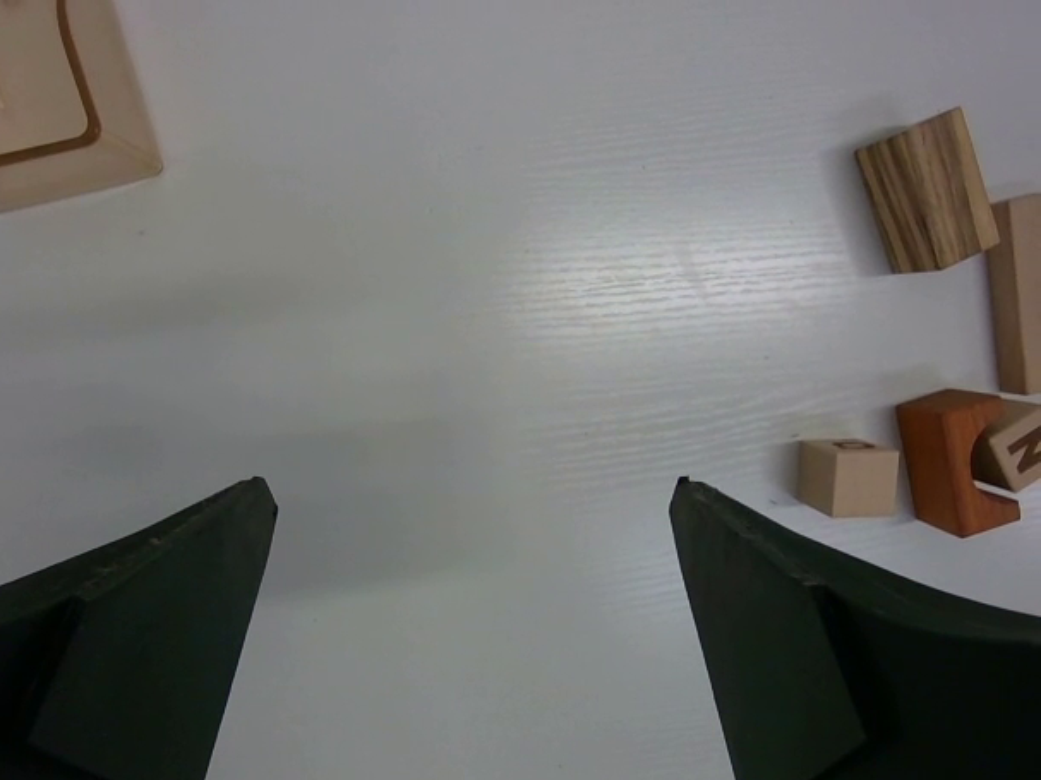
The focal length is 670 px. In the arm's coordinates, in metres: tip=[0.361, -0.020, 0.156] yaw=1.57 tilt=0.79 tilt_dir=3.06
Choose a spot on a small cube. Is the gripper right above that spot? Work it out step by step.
Small cube: at (848, 475)
Spot straight below the gripper: (452, 427)
Gap right in the image: about 0.168 m
Gap up in the image: about -0.021 m
Image right, in the arm's axes = (cos(yaw), sin(yaw)) = (cos(1.57), sin(1.57)) = (0.001, 1.000)
Image up, in the arm's axes = (-sin(yaw), cos(yaw)) = (-1.000, 0.001)
Move = gap right * image right + gap up * image up = 0.168 * (0.001, 1.000) + (-0.021) * (-1.000, 0.001) = (0.021, 0.168) m
Target = tip + move = (0.361, -0.020) + (0.021, 0.168) = (0.382, 0.148) m
Length of the move = sqrt(0.021^2 + 0.168^2) = 0.169 m
Lined up (within 0.02 m)? 0.169 >= 0.02, so no
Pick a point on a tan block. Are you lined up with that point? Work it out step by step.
Tan block: at (1009, 446)
Spot straight below the gripper: (452, 427)
Gap right in the image: about 0.243 m
Gap up in the image: about -0.010 m
Image right, in the arm's axes = (cos(yaw), sin(yaw)) = (cos(1.57), sin(1.57)) = (0.001, 1.000)
Image up, in the arm's axes = (-sin(yaw), cos(yaw)) = (-1.000, 0.001)
Move = gap right * image right + gap up * image up = 0.243 * (0.001, 1.000) + (-0.010) * (-1.000, 0.001) = (0.010, 0.243) m
Target = tip + move = (0.361, -0.020) + (0.010, 0.243) = (0.371, 0.223) m
Length of the move = sqrt(0.010^2 + 0.243^2) = 0.243 m
Lined up (within 0.02 m)? 0.243 >= 0.02, so no
